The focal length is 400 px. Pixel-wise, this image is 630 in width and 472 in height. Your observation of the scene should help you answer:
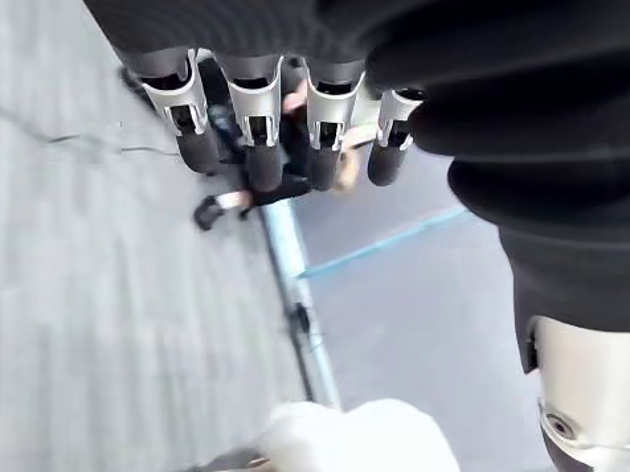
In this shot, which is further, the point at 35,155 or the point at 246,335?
the point at 246,335

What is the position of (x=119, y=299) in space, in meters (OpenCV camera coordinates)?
(-0.447, 0.147, 0.959)

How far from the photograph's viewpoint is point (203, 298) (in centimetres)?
123.6

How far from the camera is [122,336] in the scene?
92.2cm

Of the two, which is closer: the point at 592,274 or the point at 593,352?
the point at 592,274

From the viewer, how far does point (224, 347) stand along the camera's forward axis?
1229 mm

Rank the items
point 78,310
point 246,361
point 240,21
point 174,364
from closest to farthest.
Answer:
point 240,21 → point 78,310 → point 174,364 → point 246,361

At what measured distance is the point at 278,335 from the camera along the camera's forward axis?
1.564 meters

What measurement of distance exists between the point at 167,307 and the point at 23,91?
59.6 centimetres

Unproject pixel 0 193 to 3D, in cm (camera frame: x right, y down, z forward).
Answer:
(-60.4, -8.1, 82.1)

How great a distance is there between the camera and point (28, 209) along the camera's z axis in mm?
857

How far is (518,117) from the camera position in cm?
5.2

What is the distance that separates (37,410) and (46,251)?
0.308 m

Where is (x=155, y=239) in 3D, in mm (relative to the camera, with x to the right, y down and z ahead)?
(-443, 12, 1156)

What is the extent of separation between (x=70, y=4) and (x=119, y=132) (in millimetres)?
408

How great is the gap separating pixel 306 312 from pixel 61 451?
1260mm

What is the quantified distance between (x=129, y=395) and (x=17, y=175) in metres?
0.509

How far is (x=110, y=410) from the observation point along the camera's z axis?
82.5cm

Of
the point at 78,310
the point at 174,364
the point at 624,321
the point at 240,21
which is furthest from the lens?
the point at 174,364

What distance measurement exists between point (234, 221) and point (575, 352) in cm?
155.3

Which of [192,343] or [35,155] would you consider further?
[192,343]

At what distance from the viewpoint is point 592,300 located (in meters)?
0.098

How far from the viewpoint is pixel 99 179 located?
3.498 ft
